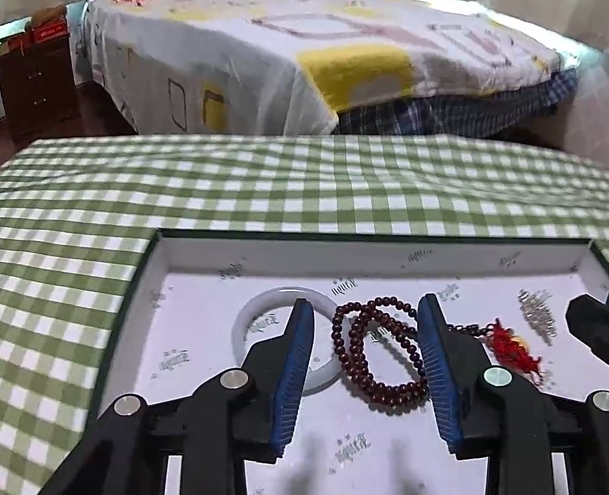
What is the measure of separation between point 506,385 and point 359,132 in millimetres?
510

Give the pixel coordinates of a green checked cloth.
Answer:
[32, 296]

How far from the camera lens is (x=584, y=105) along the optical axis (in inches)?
46.50

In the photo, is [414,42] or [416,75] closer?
[416,75]

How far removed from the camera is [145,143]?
430 millimetres

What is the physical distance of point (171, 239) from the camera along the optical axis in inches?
9.21

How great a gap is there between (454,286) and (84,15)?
2276mm

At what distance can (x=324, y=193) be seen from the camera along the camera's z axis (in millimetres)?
314

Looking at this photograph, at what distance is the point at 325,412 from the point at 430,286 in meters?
0.115

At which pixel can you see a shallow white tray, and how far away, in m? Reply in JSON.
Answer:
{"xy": [596, 272], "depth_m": 0.222}

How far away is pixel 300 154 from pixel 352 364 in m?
0.263

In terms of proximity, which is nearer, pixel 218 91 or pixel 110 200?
pixel 110 200

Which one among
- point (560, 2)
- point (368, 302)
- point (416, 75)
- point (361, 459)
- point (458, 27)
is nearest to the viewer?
point (361, 459)

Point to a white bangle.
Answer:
(266,326)

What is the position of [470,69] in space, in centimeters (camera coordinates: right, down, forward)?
(34.6, -38.0, 66.0)

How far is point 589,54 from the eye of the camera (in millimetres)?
1052

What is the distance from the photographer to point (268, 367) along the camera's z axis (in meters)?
0.090

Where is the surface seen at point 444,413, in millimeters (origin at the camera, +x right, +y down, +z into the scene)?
(31, 40, 76)

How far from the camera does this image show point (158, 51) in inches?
29.23

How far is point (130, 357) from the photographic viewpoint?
187 millimetres
